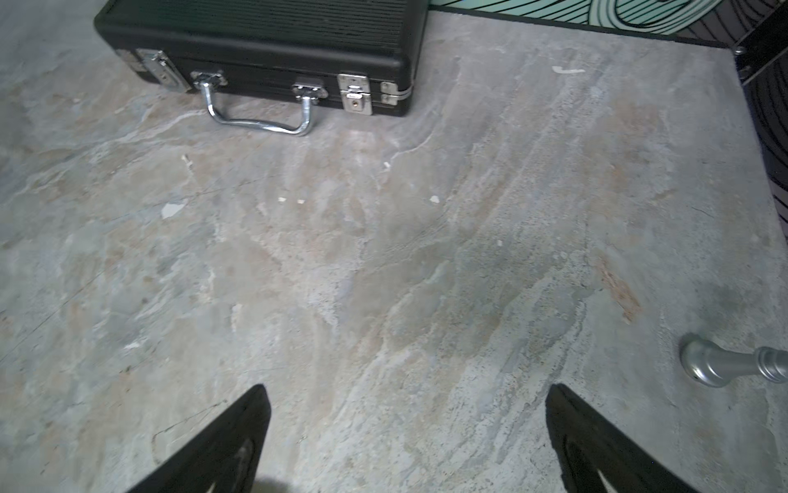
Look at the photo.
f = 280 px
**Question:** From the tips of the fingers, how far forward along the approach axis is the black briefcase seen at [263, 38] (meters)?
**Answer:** 0.234 m in the pointing direction.

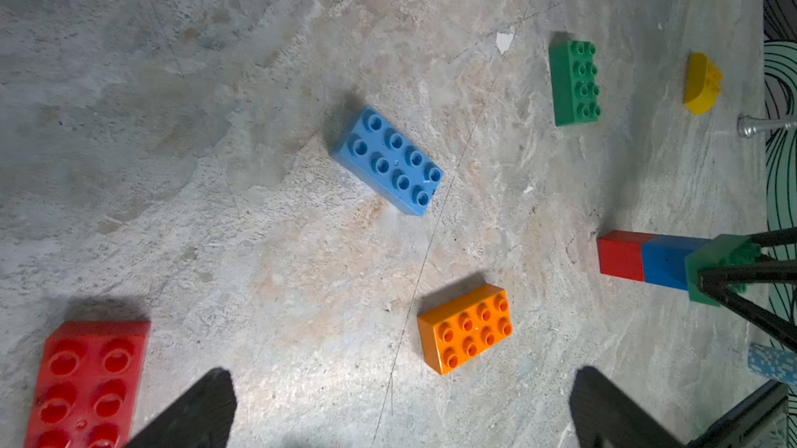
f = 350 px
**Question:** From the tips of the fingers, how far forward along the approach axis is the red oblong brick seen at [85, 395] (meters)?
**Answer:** 0.025 m in the pointing direction.

